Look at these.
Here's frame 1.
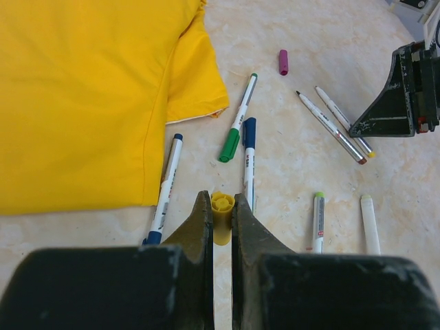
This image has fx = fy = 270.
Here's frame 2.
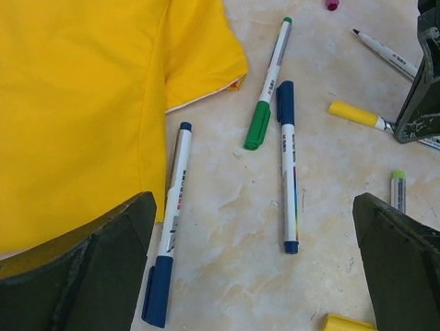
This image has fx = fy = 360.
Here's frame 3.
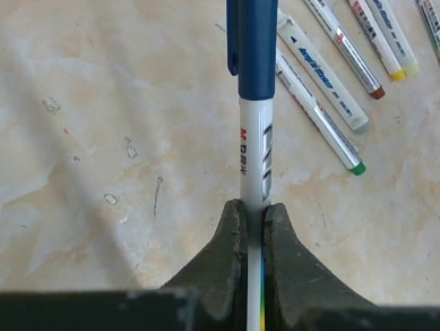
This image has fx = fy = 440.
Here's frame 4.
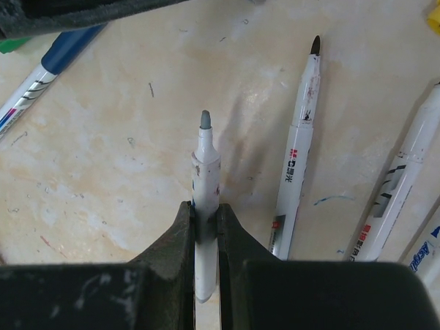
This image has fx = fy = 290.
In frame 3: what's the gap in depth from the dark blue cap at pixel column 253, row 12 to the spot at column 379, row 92 By about 185 mm.
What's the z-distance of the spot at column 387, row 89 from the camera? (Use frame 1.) Around 316 mm.
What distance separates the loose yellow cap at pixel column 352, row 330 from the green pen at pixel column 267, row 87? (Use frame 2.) roughly 189 mm
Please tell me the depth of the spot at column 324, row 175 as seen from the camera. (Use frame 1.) That's 334 mm.
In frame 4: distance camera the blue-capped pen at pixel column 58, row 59 The depth is 147 mm.
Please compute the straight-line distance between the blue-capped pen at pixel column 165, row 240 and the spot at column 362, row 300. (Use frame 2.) roughly 141 mm
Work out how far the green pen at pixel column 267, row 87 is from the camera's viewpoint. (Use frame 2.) It's 294 mm away.
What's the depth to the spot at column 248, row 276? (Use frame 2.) 243 mm.
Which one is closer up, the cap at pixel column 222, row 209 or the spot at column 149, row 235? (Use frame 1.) I'd say the cap at pixel column 222, row 209.
